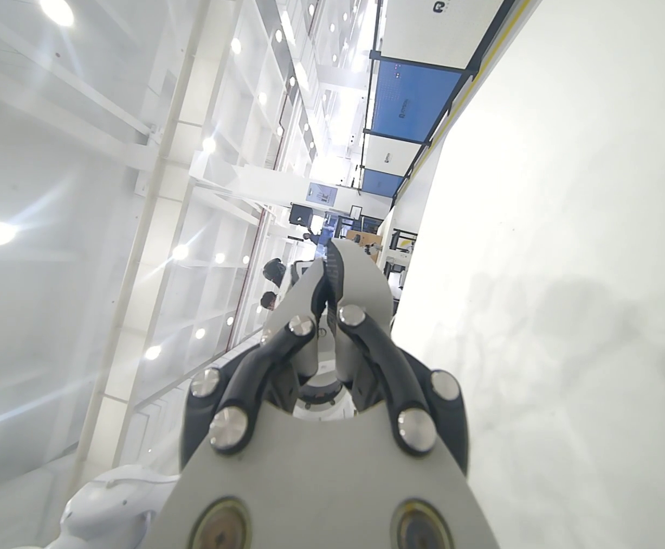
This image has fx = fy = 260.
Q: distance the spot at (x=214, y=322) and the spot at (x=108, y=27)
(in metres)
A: About 4.21m
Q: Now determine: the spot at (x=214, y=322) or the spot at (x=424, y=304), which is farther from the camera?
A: The spot at (x=214, y=322)
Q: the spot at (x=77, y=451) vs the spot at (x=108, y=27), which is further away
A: The spot at (x=77, y=451)
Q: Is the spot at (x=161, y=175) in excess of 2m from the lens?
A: Yes
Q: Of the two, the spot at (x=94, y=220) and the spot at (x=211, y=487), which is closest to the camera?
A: The spot at (x=211, y=487)
